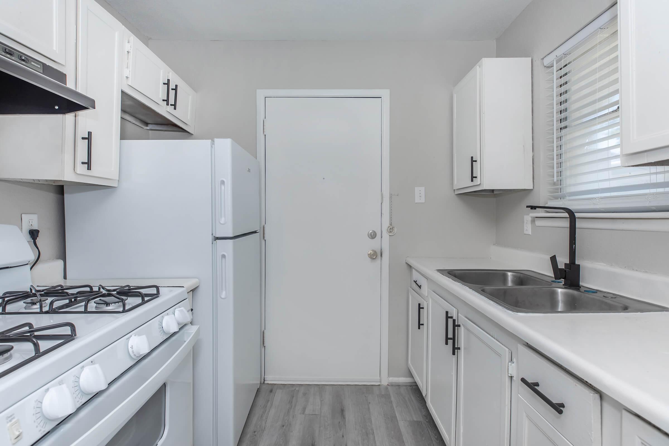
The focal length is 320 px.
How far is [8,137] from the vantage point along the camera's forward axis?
120cm

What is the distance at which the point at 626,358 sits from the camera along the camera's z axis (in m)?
0.71

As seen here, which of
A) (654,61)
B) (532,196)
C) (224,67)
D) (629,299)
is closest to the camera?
(654,61)

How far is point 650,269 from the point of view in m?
1.18

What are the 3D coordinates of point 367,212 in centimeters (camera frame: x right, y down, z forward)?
(24, -7, 234)

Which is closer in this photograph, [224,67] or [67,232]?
[67,232]

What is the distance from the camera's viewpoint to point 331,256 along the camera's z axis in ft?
7.66

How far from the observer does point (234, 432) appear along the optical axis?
1585 millimetres

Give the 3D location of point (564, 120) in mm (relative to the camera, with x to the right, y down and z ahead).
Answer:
(1192, -533, 1666)

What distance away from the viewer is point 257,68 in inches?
91.7

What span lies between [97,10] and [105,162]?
633 mm

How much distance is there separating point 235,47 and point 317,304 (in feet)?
6.41

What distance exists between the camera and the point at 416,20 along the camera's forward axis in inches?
81.7

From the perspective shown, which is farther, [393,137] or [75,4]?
[393,137]

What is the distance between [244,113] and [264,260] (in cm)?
108

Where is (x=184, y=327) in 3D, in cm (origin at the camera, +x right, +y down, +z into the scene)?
(-59, 41, 126)

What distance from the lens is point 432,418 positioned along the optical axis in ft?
6.06

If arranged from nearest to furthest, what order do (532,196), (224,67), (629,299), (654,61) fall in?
(654,61), (629,299), (532,196), (224,67)

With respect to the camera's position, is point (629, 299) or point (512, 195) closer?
point (629, 299)

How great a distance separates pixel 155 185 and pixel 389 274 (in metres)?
1.60

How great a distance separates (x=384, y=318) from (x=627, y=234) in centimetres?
149

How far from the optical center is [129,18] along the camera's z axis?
206 centimetres

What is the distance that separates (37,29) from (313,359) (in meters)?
2.24
